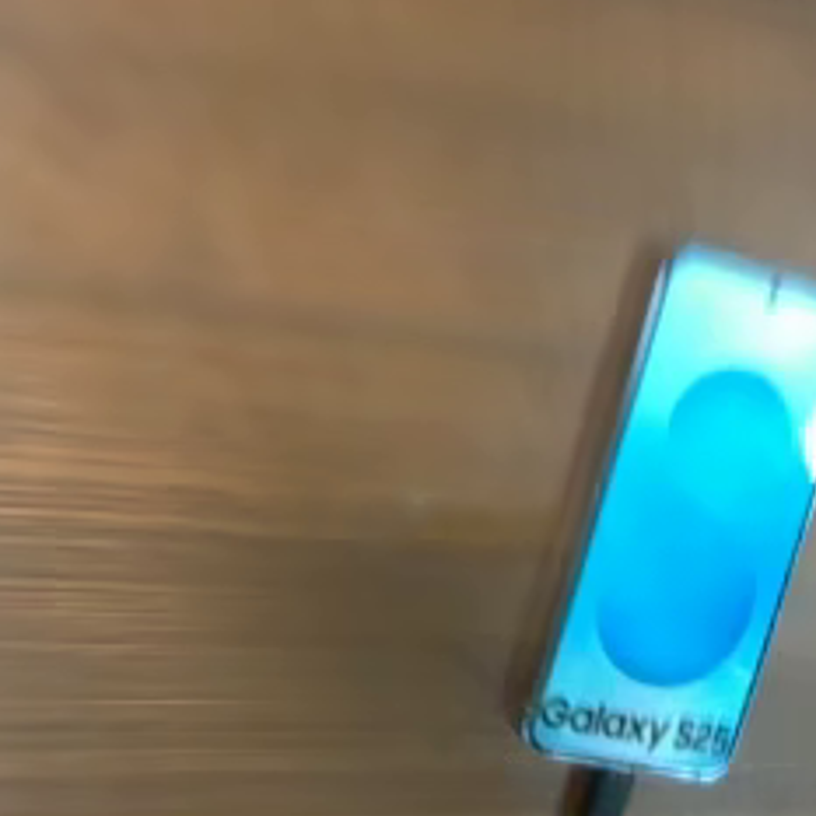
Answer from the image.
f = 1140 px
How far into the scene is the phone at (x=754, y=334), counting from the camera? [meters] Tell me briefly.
The z-distance from the camera to the phone at (x=754, y=334) is 0.321 meters.

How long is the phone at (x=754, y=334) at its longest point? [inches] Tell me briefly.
Measured along its longest side, the phone at (x=754, y=334) is about 5.9 inches.

